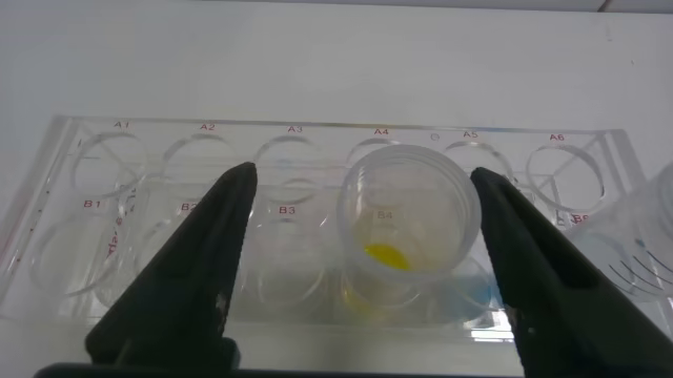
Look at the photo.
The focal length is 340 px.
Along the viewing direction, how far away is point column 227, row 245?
about 0.090 m
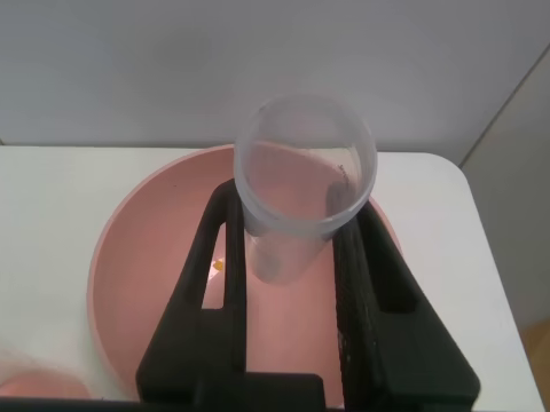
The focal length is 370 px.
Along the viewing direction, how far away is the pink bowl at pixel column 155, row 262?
about 0.213 m
